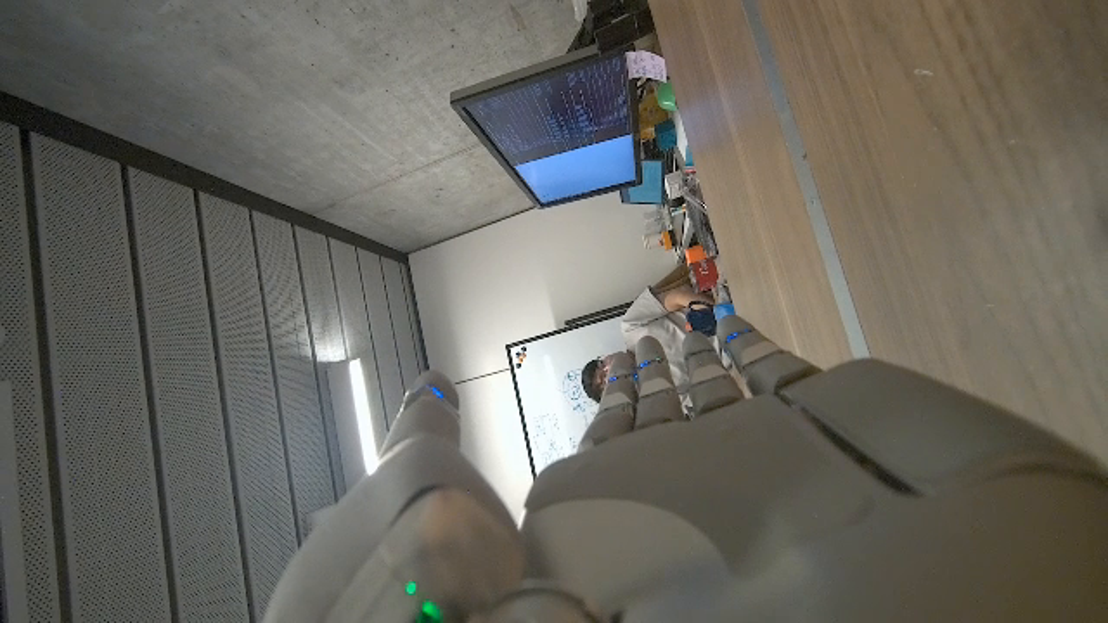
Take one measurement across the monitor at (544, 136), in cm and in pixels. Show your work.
Real span ≈ 35.7 cm
Opposite edges: (492, 153), (634, 109)
Span in pixels = sqrt((634 - 492)^2 + (153 - 109)^2) = 149 px
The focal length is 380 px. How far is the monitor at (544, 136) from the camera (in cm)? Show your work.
Depth = focal length * real span / span in pixels = 380 * 35.7 / 149 = 91.0 cm
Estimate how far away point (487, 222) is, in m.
2.474
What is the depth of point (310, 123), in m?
1.359
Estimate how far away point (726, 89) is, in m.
0.332
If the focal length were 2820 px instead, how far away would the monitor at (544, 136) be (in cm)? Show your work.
Depth = focal length * real span / span in pixels = 2820 * 35.7 / 149 = 675.7 cm
